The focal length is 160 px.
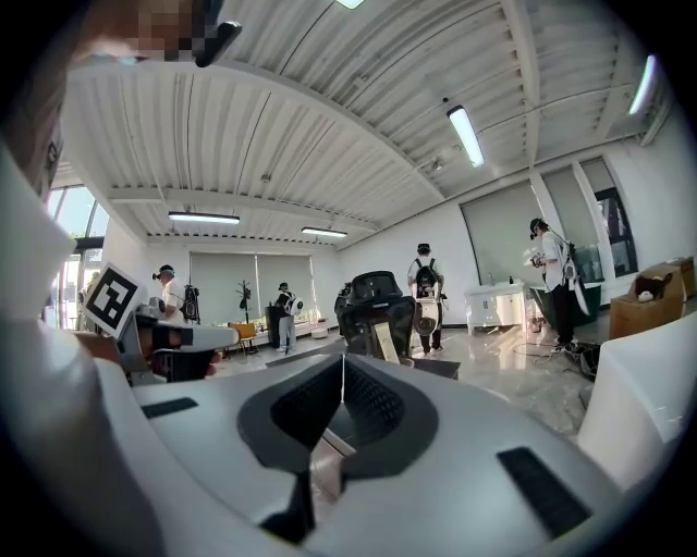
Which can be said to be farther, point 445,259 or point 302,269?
point 302,269

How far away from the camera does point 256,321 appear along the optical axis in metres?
3.912

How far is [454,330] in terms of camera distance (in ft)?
9.888

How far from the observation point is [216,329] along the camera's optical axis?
0.533 feet

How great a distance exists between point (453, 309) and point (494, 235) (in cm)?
177.7

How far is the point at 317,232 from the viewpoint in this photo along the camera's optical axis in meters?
3.504

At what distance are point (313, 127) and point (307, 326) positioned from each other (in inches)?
172.46

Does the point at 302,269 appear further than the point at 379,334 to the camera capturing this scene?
Yes

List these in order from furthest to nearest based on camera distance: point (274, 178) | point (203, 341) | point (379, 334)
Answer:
point (274, 178) → point (379, 334) → point (203, 341)

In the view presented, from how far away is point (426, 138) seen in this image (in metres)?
1.689

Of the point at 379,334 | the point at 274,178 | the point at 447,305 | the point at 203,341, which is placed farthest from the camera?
the point at 447,305

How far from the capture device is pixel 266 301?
13.653 ft

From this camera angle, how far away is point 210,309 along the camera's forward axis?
10.770ft

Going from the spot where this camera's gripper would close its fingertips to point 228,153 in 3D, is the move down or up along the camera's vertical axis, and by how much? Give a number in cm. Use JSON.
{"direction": "up", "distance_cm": 156.5}

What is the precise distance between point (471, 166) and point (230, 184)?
13.204ft

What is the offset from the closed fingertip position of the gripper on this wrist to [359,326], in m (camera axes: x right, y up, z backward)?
(0.077, -0.258, -0.875)

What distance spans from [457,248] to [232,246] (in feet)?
17.799

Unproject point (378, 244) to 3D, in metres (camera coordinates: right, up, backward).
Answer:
(0.848, 0.912, -4.568)

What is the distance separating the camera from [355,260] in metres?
5.158

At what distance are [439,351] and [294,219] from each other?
3.862m

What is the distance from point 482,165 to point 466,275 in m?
2.179

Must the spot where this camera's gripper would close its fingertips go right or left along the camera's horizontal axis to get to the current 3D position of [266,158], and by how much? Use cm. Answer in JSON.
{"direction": "left", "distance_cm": 106.0}

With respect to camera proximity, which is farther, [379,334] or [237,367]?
[237,367]

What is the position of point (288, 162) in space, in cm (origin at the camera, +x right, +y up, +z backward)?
(-82.2, 154.9, -190.1)

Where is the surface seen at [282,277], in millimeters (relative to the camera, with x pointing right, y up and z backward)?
(-1893, -48, -4528)

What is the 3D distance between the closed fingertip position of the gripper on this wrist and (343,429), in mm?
407

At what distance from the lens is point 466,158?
2008 mm
